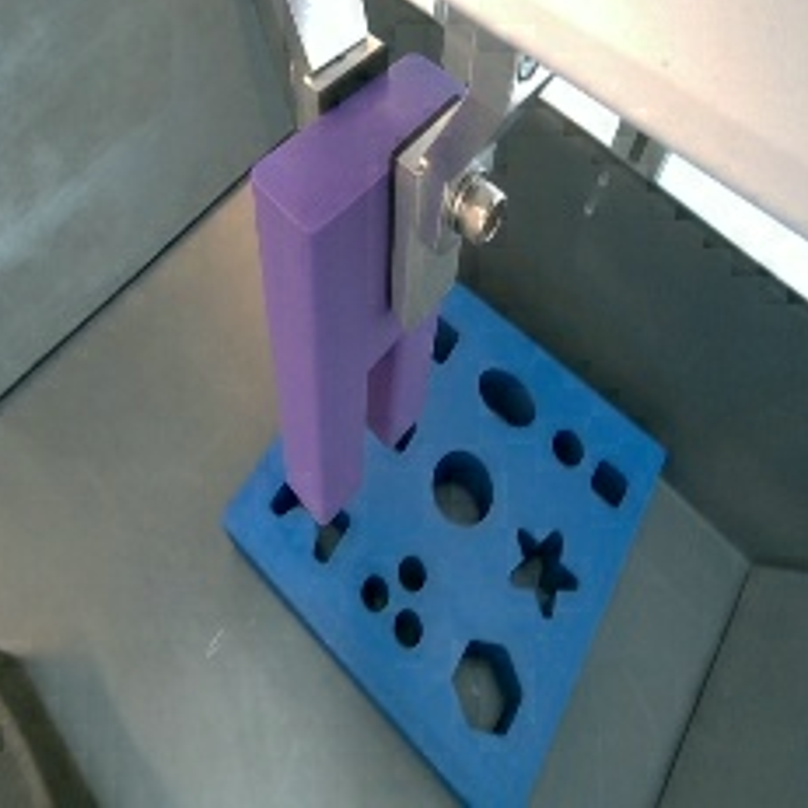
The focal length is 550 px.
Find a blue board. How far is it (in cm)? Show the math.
Location: (470, 575)
Edges: (347, 671), (627, 422)
Apparent size = √((627 − 347)² + (671 − 422)²) = 375 px
Actual size ≈ 24.2 cm
Depth = focal length × actual size / apparent size = 550 × 24.2 / 375 = 35.5 cm
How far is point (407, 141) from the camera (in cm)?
12.3
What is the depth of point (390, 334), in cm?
15.2
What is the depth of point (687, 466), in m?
0.422
